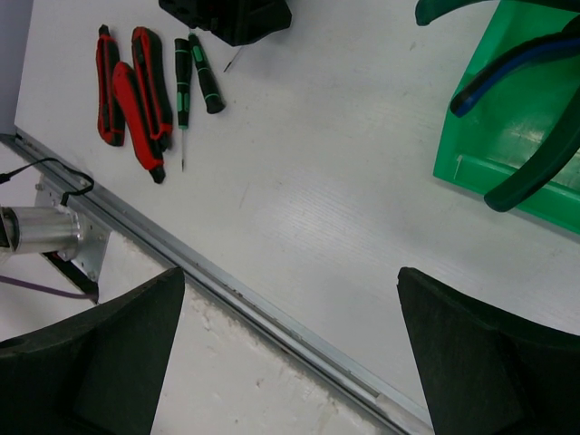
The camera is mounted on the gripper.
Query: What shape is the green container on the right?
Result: Rectangular, with raised sides
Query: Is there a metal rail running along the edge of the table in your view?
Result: Yes, there is.
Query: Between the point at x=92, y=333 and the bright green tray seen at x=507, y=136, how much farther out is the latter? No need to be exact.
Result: 17 centimetres behind.
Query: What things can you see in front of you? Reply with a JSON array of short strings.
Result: ["red and black utility knives", "small screwdrivers", "green tray", "tool handles over the tray", "black object at the top", "white tabletop", "metal rail", "silver cylinder on a bracket", "cables", "black gripper fingers"]
